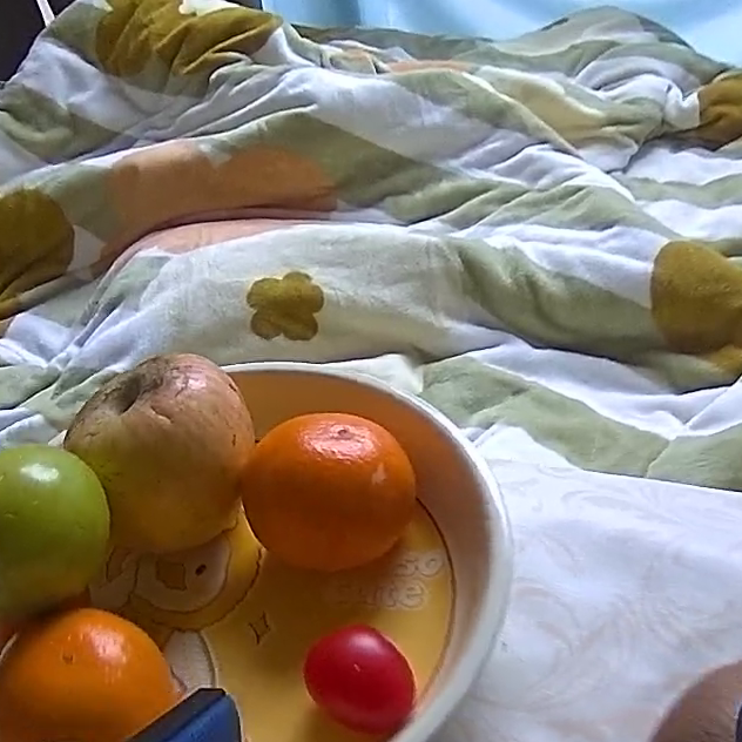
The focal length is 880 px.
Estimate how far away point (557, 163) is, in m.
0.799
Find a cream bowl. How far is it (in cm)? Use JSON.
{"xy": [487, 550], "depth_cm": 26.6}
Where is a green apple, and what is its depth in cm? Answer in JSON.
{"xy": [28, 515], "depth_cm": 22.5}
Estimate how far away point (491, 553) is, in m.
0.263
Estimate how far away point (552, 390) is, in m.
0.643
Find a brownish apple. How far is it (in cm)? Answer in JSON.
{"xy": [168, 445], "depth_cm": 26.6}
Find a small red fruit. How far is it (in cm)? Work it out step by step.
Location: (359, 678)
Edges: (326, 717), (396, 646)
Size in the image = √((396 − 326)² + (717 − 646)²) = 100 px
Actual size ≈ 2.9 cm
Distance from the camera = focal length × actual size / size in the image = 880 × 2.9 / 100 = 25.5 cm
